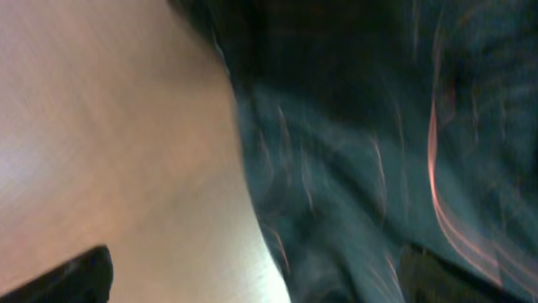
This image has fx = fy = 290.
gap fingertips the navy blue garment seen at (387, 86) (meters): 0.122
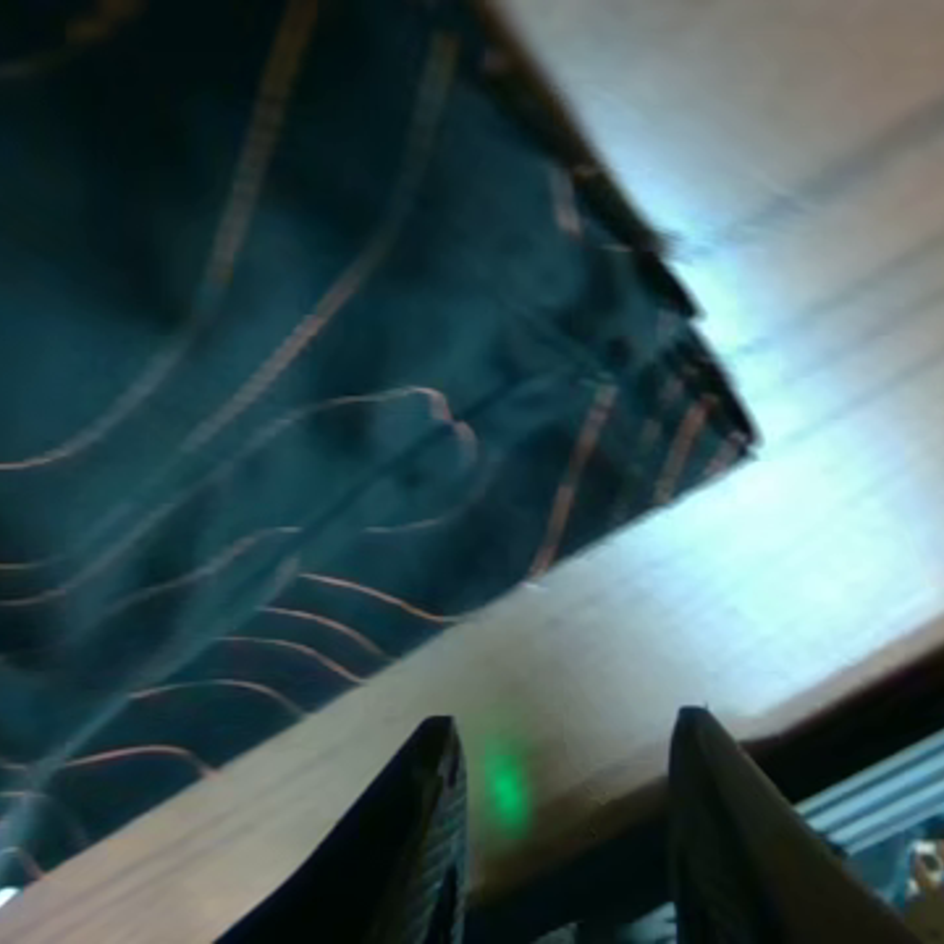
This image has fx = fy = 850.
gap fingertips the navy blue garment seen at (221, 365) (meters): 0.079
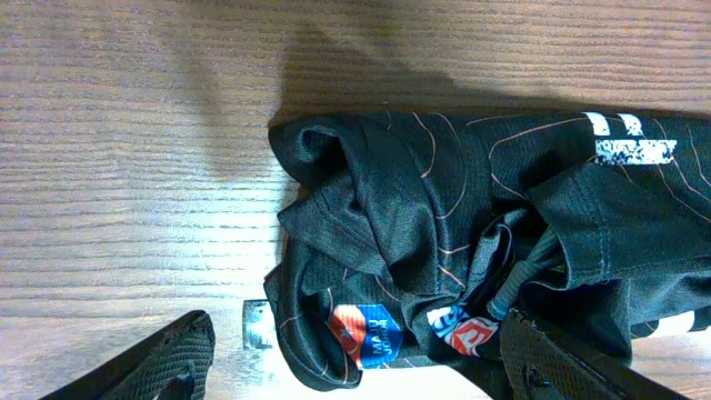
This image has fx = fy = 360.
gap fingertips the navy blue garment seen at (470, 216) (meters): 0.063
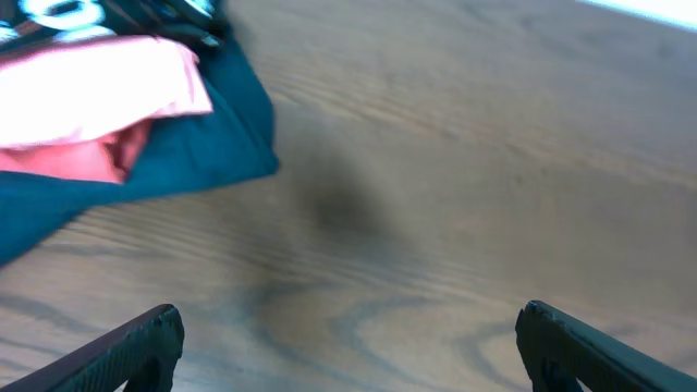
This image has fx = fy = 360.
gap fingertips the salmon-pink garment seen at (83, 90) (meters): 0.225
